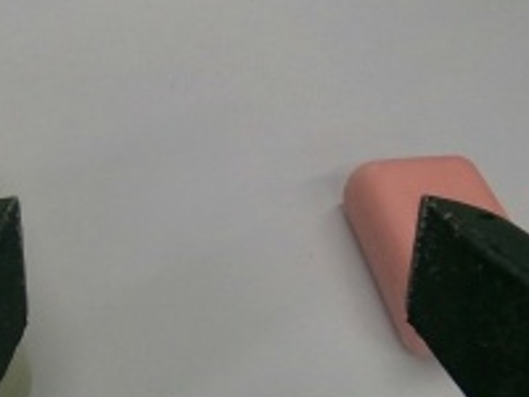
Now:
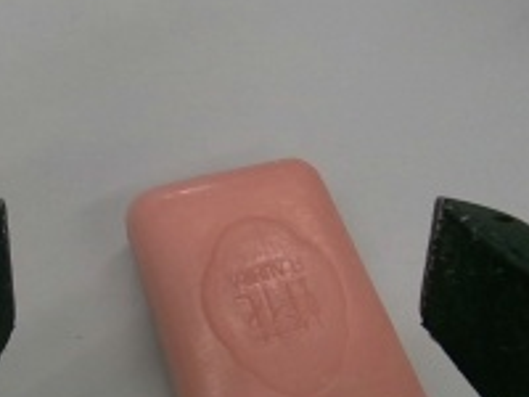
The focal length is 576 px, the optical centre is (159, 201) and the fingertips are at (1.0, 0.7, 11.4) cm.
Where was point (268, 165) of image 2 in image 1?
[443, 156]
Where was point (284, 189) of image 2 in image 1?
[455, 171]
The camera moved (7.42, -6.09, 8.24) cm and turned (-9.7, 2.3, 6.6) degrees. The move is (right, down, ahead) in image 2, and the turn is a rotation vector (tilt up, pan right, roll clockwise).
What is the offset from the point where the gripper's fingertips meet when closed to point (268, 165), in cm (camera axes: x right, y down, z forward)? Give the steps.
Match in image 1: (443, 156)
Lens distortion: small
Without the rotation = (443, 156) rotated by (9.7, -2.3, -6.6) degrees = (411, 26)
Disparity in x = 411 - 268 = 143 px
Pixels from centre = 411 - 159 = 252 px
Depth = (focal length × move right - pixels from centre × move ahead) / disparity = (576 × 7.42 - 252 × 8.24) / 143 = (4273.92 - 2076.48) / 143 = 2197.44 / 143 = 15.4 cm
Right of the camera = (x - centre x) × depth / focal length = (268 - 159) × 15.4 / 576 = 2.9 cm
Down from the camera = (y - centre y) × depth / focal length = (165 - 201) × 15.4 / 576 = -1.0 cm
Offset = (right, down, depth) - fingertips = (2.9, -1.0, 15.4) - (1.0, 0.7, 11.4) = (1.9, -1.7, 4.0) cm
Would closing now pinch that exact spot? no
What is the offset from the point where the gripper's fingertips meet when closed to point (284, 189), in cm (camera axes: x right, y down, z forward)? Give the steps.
Match in image 1: (455, 171)
Lens distortion: small
Without the rotation = (455, 171) rotated by (9.7, -2.3, -6.6) degrees = (423, 40)
Disparity in y = 40 - 189 = -149 px
Pixels from centre = 40 - 201 = -161 px
Depth = (focal length × move down - pixels from centre × move ahead) / disparity = (576 × (-6.09) - (-161) × 8.24) / (-149) = (-3507.84 - (-1326.64)) / (-149) = -2181.2 / (-149) = 14.6 cm
Right of the camera = (x - centre x) × depth / focal length = (284 - 159) × 14.6 / 576 = 3.2 cm
Down from the camera = (y - centre y) × depth / focal length = (189 - 201) × 14.6 / 576 = -0.3 cm
Offset = (right, down, depth) - fingertips = (3.2, -0.3, 14.6) - (1.0, 0.7, 11.4) = (2.2, -1.0, 3.2) cm
Would closing now pinch that exact spot? no
